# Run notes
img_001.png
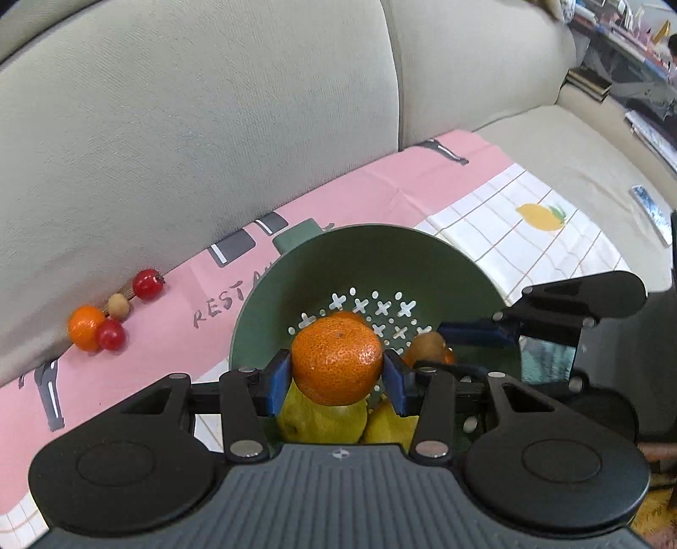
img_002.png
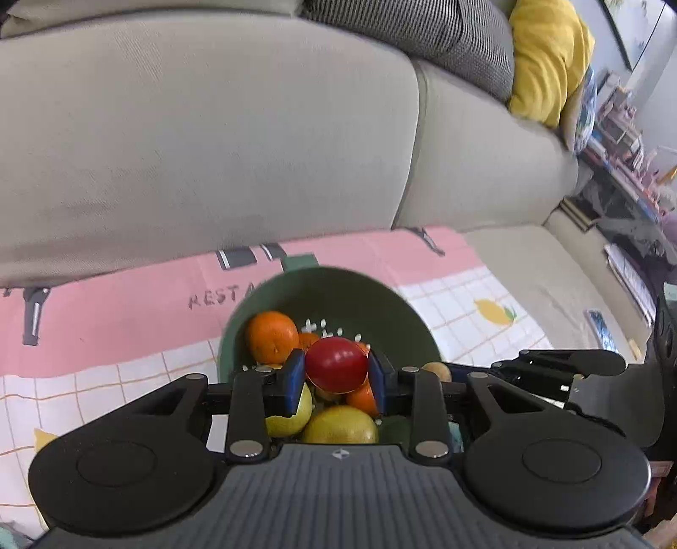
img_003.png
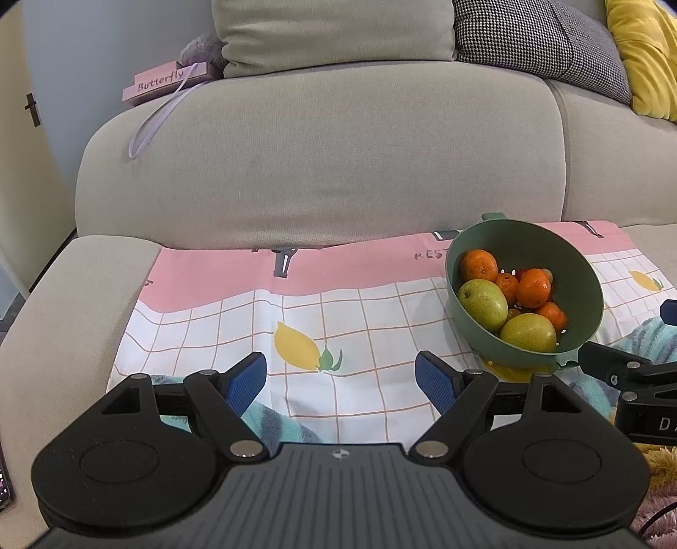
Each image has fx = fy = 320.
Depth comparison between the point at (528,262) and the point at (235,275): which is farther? The point at (235,275).
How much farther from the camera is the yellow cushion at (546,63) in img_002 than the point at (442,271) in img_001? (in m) 0.229 m.
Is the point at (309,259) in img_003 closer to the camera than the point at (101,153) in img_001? No.
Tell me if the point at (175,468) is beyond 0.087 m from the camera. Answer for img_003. No.
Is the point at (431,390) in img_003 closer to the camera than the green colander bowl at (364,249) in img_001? Yes.
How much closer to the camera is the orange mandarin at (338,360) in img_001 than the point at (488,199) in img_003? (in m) 0.351 m.
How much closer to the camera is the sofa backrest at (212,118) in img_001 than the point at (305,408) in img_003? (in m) 0.043 m.
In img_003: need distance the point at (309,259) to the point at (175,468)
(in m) 0.406 m.
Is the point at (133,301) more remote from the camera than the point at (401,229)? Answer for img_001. Yes.
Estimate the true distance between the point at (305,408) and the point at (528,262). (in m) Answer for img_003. 0.322 m.
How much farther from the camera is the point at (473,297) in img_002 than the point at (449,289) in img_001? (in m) 0.214 m.
